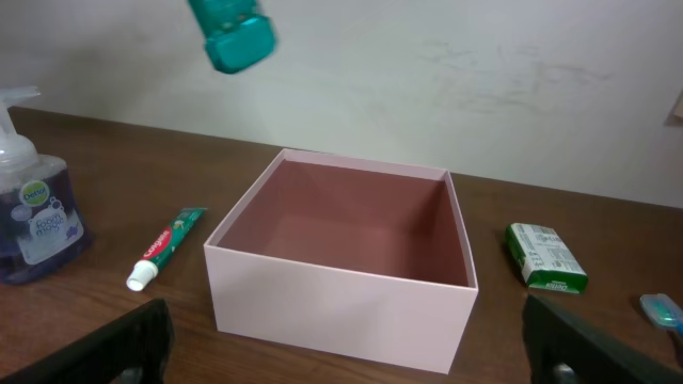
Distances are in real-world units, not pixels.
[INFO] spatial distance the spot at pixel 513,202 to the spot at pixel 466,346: 30.8 centimeters
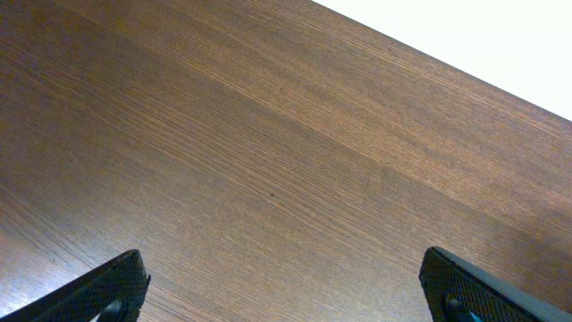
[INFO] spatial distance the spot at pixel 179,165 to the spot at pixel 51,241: 17.6 centimeters
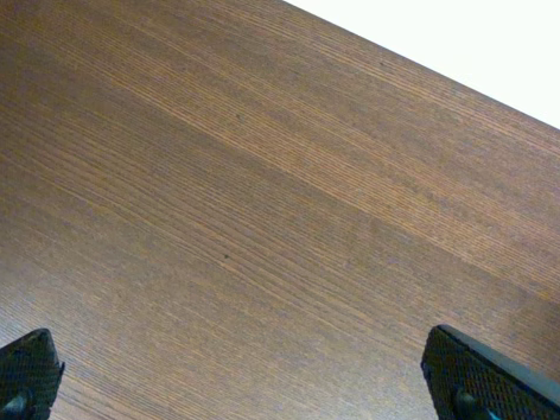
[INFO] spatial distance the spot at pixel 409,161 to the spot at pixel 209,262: 20.6 centimeters
